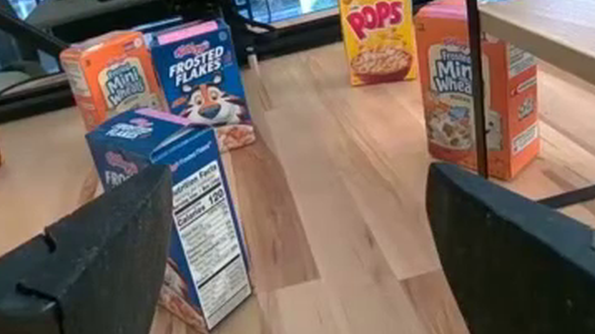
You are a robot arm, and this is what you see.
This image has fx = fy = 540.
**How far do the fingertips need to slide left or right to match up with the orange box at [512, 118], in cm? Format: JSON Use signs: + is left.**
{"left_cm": -17}

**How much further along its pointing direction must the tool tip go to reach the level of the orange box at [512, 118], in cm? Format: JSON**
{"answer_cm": 25}

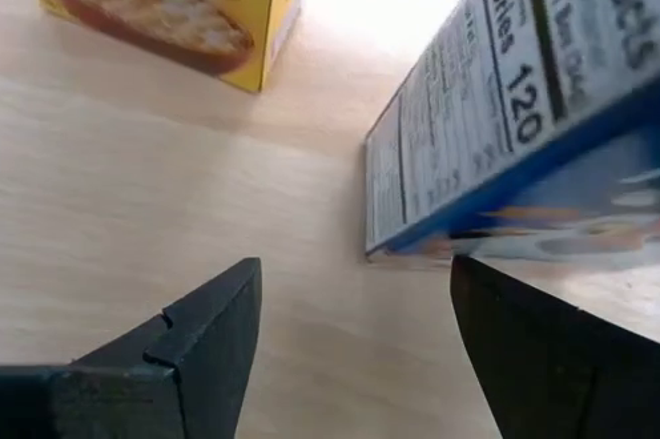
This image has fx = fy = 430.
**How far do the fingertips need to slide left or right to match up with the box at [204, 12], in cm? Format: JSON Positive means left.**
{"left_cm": 4}

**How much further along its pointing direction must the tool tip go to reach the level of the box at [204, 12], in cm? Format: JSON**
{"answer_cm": 2}

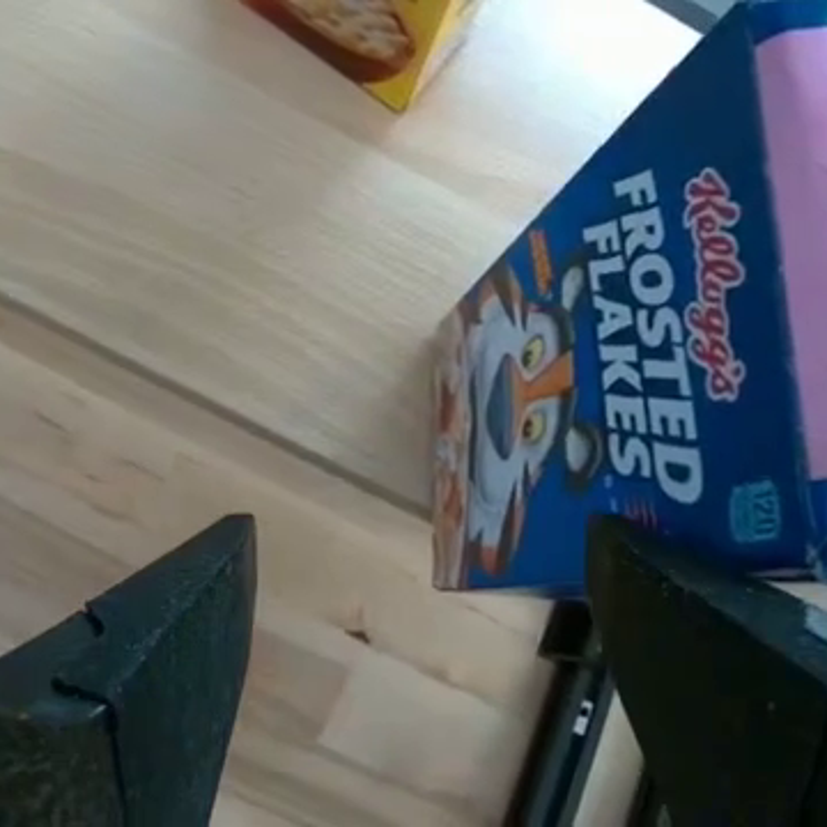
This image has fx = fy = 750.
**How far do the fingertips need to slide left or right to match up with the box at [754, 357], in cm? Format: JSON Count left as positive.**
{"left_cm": -4}

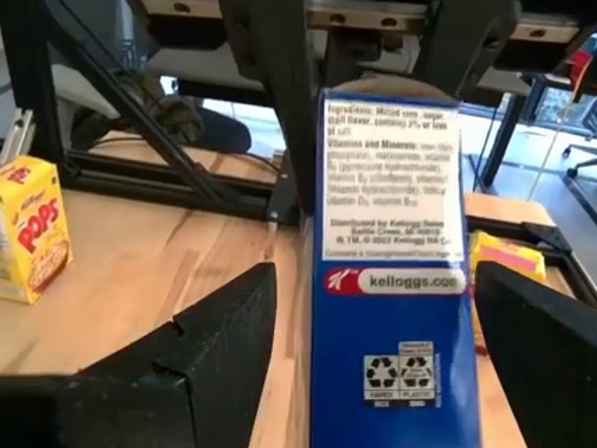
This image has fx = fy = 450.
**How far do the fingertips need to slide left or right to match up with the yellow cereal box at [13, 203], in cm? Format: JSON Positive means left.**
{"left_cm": 30}

